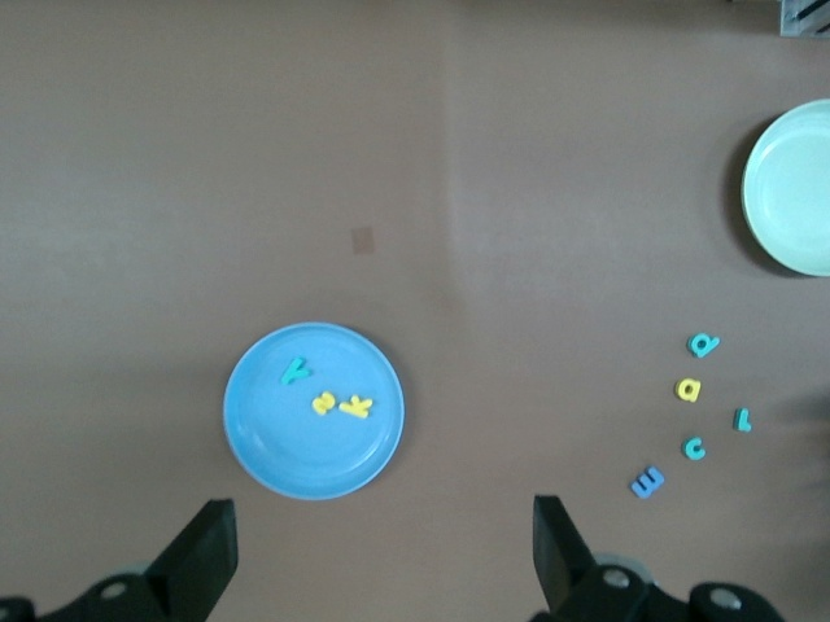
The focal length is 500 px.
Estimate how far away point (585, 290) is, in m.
0.58
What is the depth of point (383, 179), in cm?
56.6
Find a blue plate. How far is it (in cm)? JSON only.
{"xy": [301, 452], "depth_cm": 57.7}
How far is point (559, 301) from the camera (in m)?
0.58
